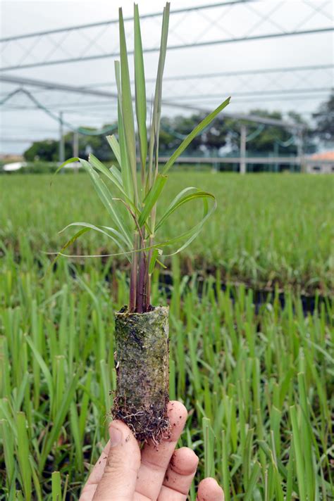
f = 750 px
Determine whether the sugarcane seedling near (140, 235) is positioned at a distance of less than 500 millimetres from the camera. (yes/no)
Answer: yes
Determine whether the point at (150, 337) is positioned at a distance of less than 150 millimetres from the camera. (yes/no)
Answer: no
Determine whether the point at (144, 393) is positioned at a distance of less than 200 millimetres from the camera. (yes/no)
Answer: no
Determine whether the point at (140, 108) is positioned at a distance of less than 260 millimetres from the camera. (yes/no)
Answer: no
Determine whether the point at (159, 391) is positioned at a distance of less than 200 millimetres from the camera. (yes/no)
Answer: no
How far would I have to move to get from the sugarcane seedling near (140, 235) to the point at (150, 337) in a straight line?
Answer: Around 4.7 centimetres, point to point.
